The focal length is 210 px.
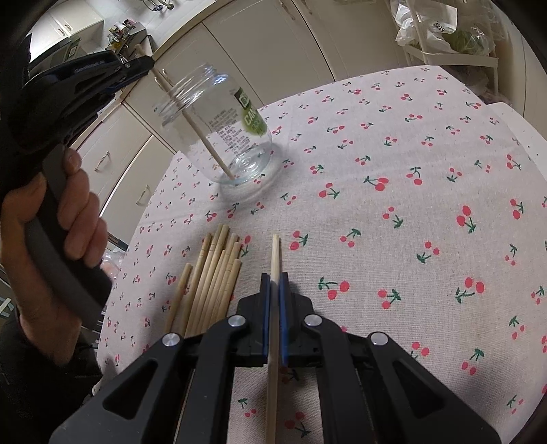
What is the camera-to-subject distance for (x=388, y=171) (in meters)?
0.132

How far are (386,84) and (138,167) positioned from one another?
1302 millimetres

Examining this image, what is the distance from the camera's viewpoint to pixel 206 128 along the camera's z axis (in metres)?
0.151

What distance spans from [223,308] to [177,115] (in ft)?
0.512

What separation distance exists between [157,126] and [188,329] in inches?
54.50

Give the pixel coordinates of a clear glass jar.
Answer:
[222,136]

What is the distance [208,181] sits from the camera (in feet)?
0.825

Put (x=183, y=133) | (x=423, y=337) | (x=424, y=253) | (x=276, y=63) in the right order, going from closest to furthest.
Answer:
(x=423, y=337) → (x=424, y=253) → (x=183, y=133) → (x=276, y=63)

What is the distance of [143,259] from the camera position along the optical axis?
23.7 centimetres

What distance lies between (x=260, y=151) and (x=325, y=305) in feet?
0.476

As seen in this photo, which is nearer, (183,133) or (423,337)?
(423,337)

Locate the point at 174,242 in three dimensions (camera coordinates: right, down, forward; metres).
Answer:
(-0.114, 0.015, 0.218)

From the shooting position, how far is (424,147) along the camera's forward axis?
0.123 m

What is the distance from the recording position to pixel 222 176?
20.0 centimetres

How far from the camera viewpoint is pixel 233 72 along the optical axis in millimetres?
759

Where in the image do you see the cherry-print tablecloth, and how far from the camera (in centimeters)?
(393, 222), 11.3 centimeters

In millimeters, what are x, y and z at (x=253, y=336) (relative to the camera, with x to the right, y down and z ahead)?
(-8, 41, 72)

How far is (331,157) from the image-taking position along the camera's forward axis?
0.168 meters

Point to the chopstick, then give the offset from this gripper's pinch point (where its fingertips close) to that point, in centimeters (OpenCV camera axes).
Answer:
(195, 126), offset (-6.7, -12.0, 1.9)

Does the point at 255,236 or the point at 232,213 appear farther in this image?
the point at 232,213
